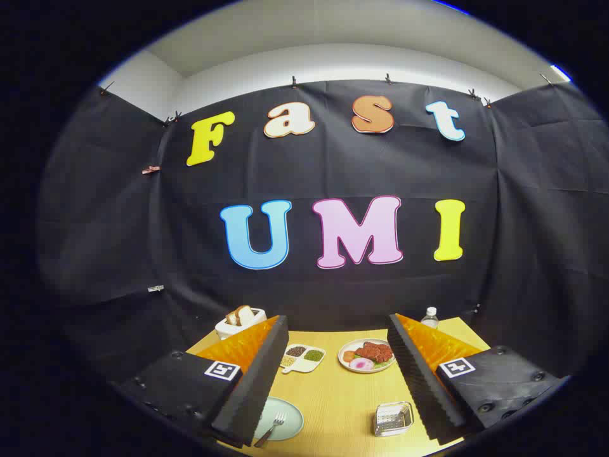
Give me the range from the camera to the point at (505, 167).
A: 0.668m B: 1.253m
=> A
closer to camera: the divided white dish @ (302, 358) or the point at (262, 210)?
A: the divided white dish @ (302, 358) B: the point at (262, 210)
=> A
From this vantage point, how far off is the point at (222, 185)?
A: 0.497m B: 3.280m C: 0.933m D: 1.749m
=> C
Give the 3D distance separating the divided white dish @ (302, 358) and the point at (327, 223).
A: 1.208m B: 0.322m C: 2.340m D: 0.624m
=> D
